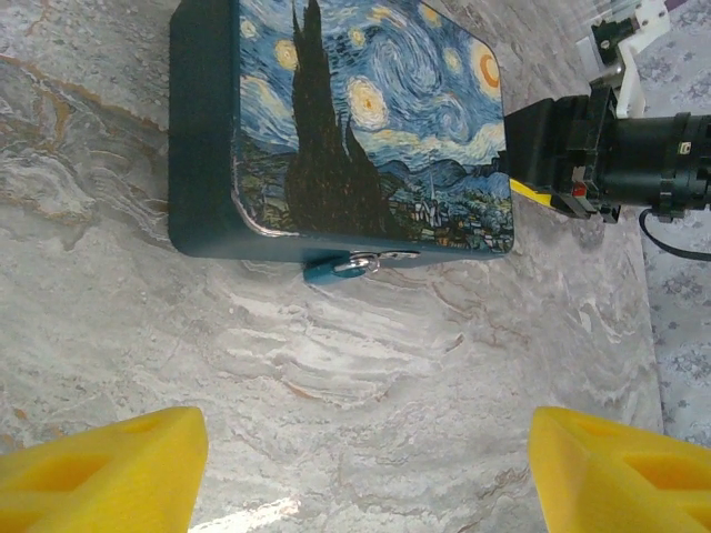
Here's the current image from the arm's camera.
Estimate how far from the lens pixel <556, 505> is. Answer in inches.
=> 3.2 inches.
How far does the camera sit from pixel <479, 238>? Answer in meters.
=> 0.226 meters.
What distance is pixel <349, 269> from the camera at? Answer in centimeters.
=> 22.3 centimeters.
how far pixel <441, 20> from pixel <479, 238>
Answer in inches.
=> 4.6 inches.
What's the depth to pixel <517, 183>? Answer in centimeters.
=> 29.3 centimeters.
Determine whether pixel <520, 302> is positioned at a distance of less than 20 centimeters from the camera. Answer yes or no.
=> No.
